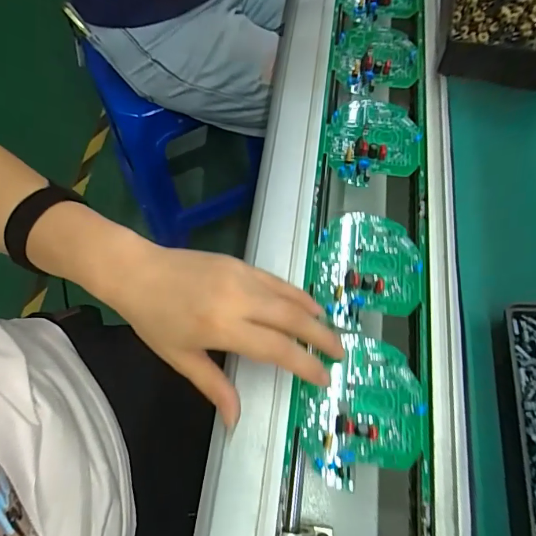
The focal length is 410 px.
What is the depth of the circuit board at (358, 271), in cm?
32.0
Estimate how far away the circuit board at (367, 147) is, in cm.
37.0
